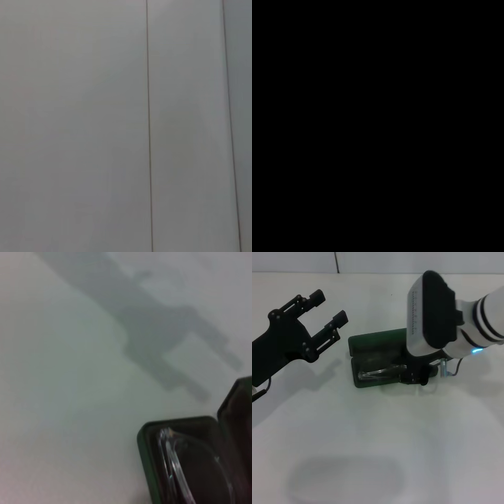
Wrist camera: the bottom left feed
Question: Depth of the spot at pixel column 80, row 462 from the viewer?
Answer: Roughly 22.4 centimetres.

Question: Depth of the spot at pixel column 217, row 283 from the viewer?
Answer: Roughly 37.9 centimetres.

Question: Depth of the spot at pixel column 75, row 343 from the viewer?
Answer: Roughly 27.7 centimetres.

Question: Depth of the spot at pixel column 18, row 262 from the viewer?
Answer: Roughly 30.8 centimetres.

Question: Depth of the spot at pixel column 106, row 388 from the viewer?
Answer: Roughly 26.2 centimetres.

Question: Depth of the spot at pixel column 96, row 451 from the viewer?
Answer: Roughly 23.2 centimetres.

